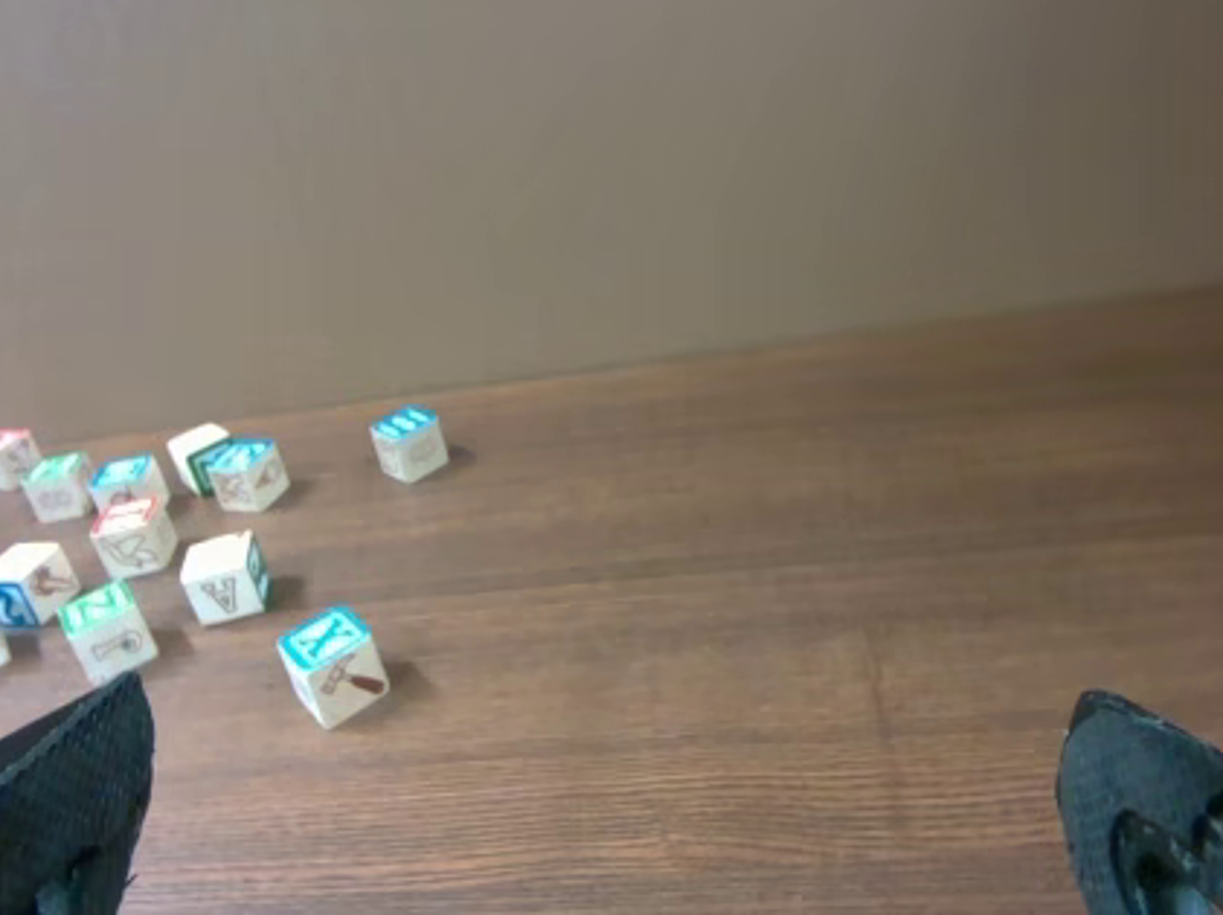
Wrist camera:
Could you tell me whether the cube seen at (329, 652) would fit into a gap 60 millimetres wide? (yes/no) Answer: yes
